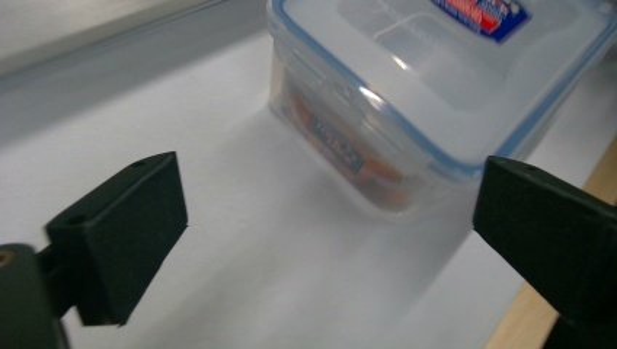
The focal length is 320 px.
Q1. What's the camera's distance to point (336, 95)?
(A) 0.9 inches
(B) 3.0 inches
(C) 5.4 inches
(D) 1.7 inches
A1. (C)

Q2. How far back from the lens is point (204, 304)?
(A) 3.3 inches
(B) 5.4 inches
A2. (B)

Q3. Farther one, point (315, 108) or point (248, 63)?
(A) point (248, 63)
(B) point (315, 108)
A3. (A)

